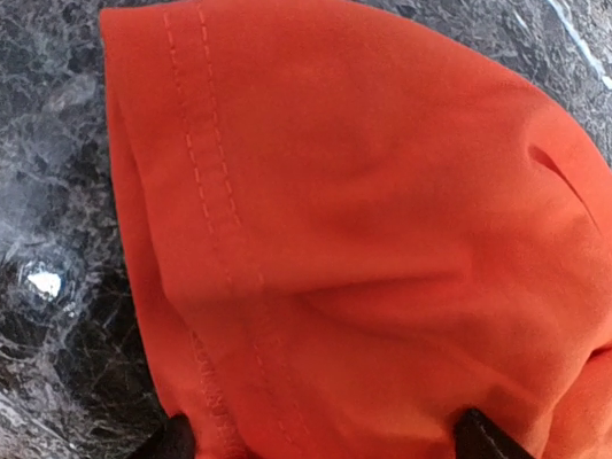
How far is the point at column 71, row 454 from where the picture was taken? (Unit: cm) Round it.

9

How far is the point at column 396, row 458 from where the picture was taken? (Unit: cm) Round it.

8

distance from camera to the point at column 80, row 109? (Unit: cm) Round it.

7

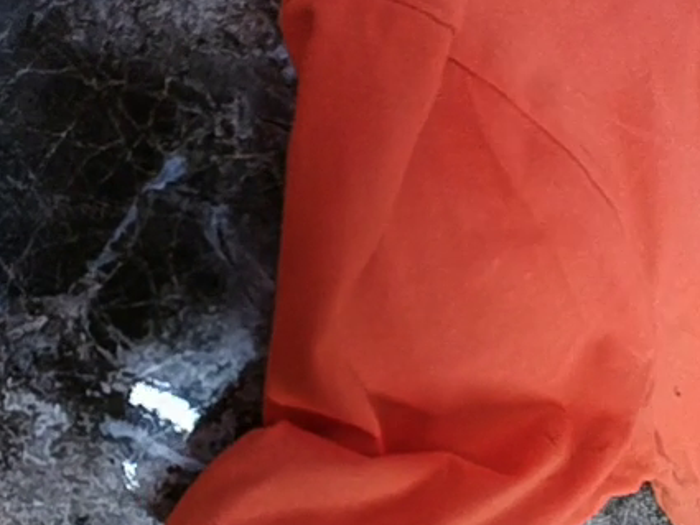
How far is the point at column 96, row 13 from where the picture was taken? (Unit: cm) Round it.

9

How far is the point at column 117, row 254 from where the picture was taken? (Unit: cm) Round it.

10

distance from camera to the point at column 442, row 173? (Unit: cm) Round it.

12

